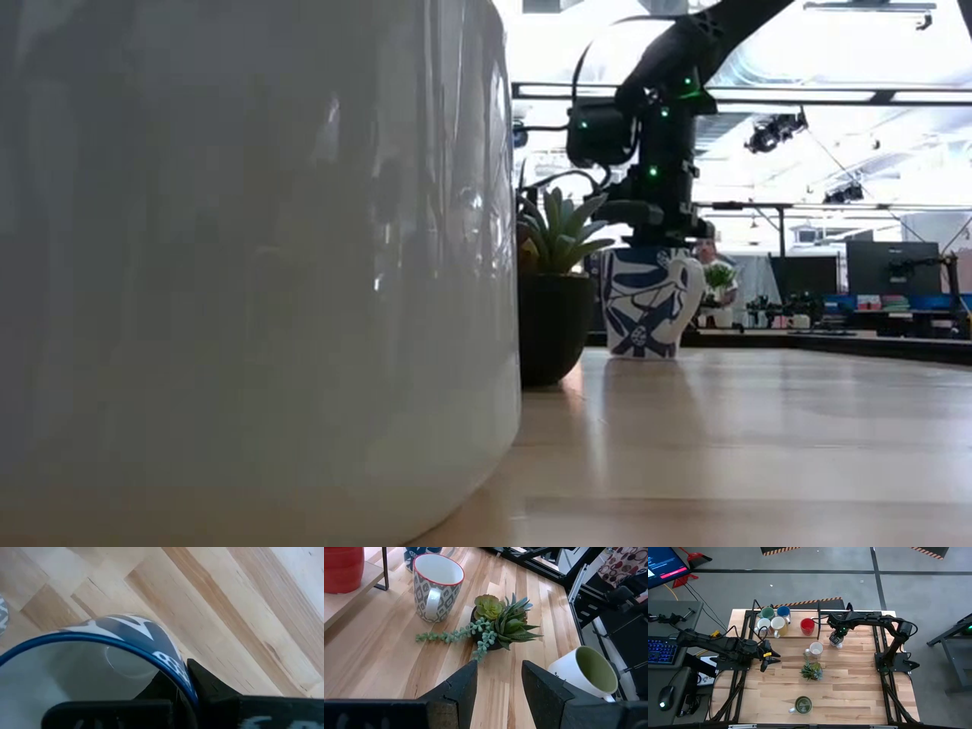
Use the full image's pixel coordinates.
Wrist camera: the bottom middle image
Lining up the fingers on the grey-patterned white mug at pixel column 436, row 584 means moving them 8.7 cm to the left and 4.9 cm up.
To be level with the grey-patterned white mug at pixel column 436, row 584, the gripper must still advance 16.4 cm.
